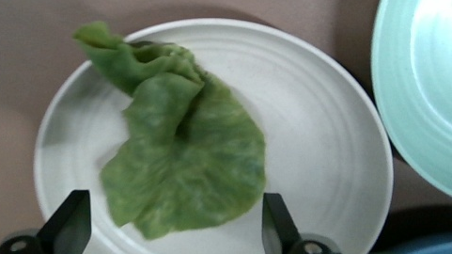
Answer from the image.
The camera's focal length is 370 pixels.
Query: you're the gripper. is the blue plate at [435, 31] less than 30 centimetres from your fingertips? Yes or no?
Result: yes
